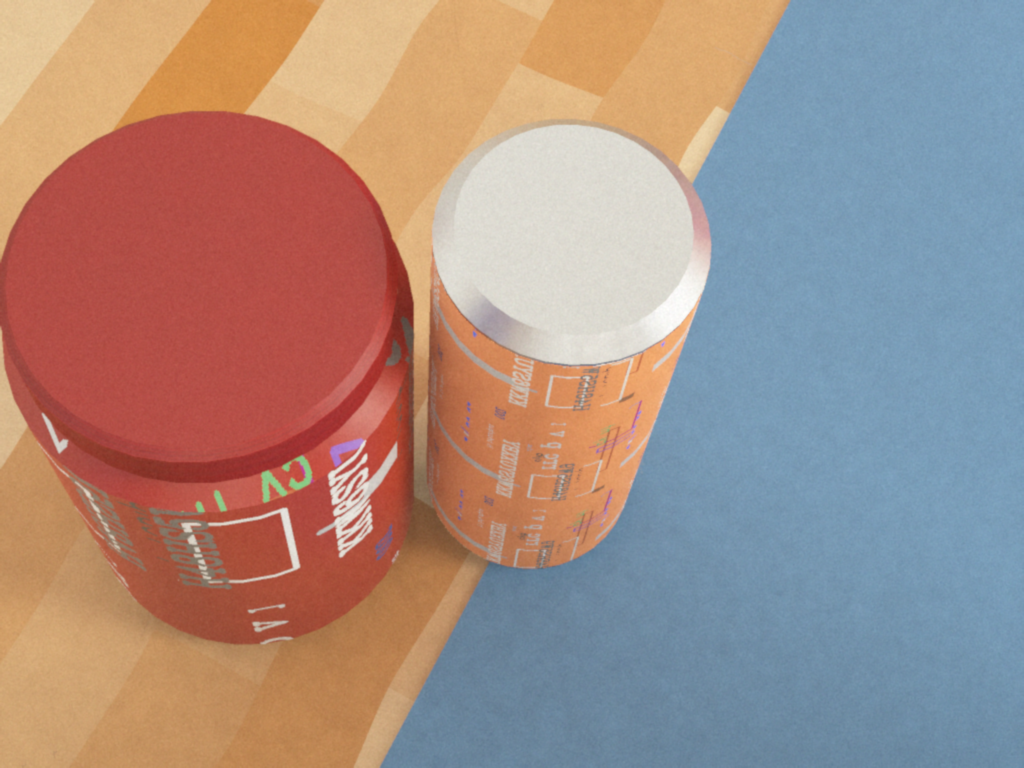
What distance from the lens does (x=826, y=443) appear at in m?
0.426

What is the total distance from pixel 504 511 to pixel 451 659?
0.170 ft

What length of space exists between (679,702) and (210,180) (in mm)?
180

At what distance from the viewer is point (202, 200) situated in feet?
0.998

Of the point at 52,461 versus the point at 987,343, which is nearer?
the point at 52,461

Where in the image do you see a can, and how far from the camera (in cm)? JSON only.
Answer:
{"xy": [554, 332], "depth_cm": 28.6}

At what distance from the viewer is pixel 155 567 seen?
340mm

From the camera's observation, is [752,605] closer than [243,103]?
Yes

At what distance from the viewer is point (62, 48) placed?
1.525 ft

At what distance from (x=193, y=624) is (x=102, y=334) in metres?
0.110

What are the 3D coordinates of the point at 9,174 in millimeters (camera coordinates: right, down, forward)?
(-142, -59, 447)

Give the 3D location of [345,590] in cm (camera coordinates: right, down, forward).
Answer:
(-4.0, 4.9, 37.8)

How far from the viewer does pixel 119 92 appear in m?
0.460

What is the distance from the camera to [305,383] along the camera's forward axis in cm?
29.0

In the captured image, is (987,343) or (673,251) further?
(987,343)

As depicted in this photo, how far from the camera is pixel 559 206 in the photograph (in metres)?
0.297

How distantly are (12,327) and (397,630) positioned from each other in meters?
0.145

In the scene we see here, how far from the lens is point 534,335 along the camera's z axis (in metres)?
0.287
